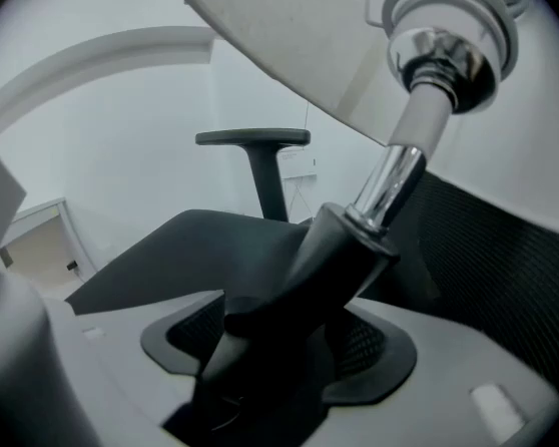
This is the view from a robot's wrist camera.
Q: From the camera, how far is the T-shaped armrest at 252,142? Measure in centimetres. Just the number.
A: 26.0
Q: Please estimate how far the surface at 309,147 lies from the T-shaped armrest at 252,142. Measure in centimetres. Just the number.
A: 88.6
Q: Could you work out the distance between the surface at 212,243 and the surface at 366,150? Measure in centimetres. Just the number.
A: 98.0
